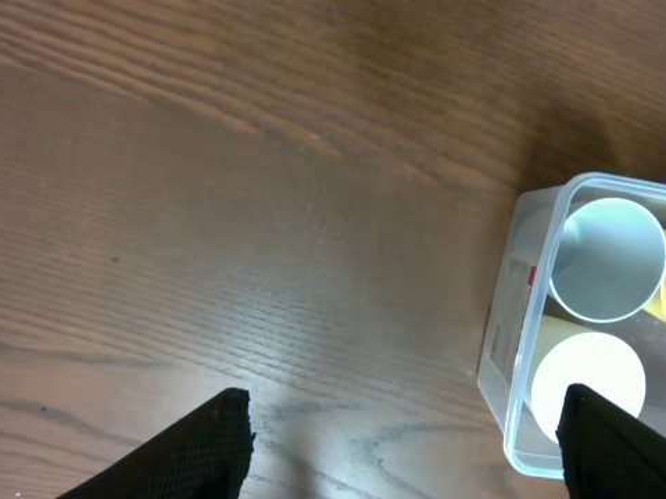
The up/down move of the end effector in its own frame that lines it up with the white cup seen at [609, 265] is 0.076 metres down.
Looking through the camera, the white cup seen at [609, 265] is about 0.314 metres away.
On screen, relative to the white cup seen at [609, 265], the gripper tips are lower.
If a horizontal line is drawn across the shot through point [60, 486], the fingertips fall above it.
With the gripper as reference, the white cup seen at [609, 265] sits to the right.
